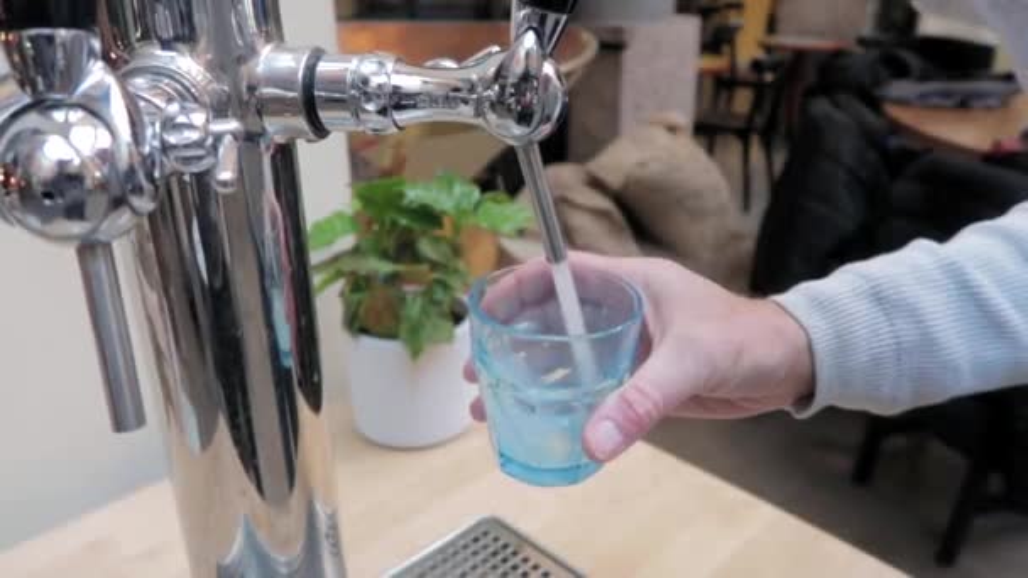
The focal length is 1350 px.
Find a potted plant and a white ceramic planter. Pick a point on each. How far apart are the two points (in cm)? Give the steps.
Potted plant: at (408, 299), depth ~ 131.7 cm
White ceramic planter: at (410, 392), depth ~ 131.6 cm
Difference across the image ~ 9.0 cm
Depth difference = 131.7 - 131.6 = 0.1 cm
Total distance = sqrt(difference across the image**2 + depth difference**2) = sqrt(9.0**2 + 0.1**2) = 9.0 cm
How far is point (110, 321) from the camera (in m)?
0.758
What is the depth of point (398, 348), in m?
1.313
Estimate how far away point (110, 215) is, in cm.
73.9
